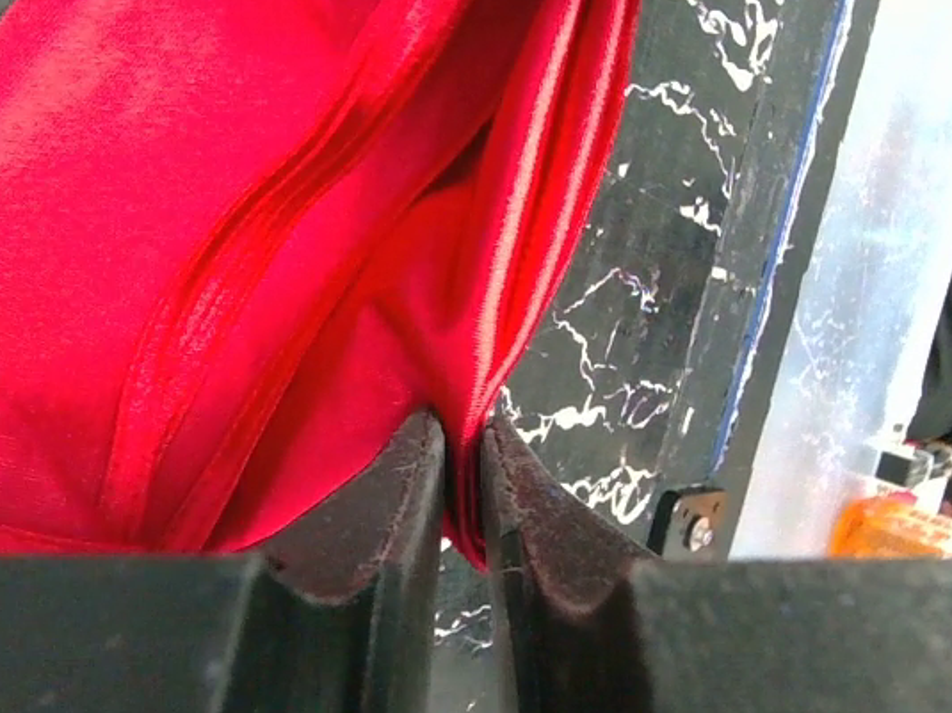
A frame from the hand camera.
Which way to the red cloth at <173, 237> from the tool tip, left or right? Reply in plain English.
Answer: To bring the tool in line with the red cloth at <173, 237>, nudge it left.
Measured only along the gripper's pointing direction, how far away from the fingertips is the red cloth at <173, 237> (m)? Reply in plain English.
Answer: Looking down the gripper's axis, the fingertips are behind the red cloth at <173, 237> by 0.034 m.
